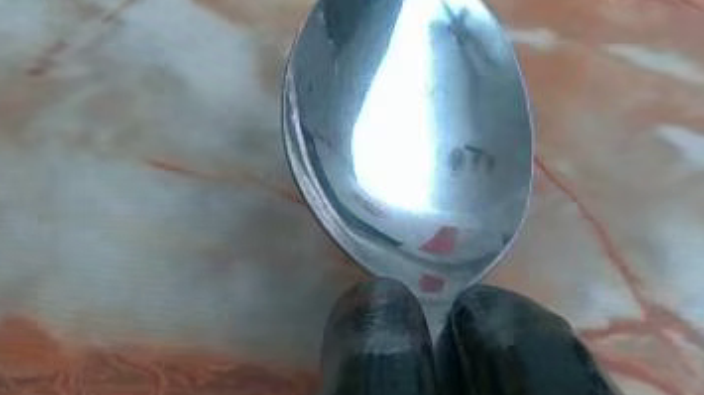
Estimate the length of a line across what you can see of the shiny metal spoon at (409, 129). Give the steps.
True span ≈ 4.7 cm
Edges: (324, 228), (500, 26)
Span in the image = √((500 - 324)² + (228 - 26)²) = 268 px
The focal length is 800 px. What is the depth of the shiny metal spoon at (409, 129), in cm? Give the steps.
Distance from the camera = focal length × true span / span in the image = 800 × 4.7 / 268 = 14.0 cm
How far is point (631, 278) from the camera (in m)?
0.125
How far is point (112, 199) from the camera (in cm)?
13.4
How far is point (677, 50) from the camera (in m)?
0.167
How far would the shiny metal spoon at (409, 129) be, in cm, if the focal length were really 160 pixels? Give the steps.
Distance from the camera = focal length × true span / span in the image = 160 × 4.7 / 268 = 2.8 cm
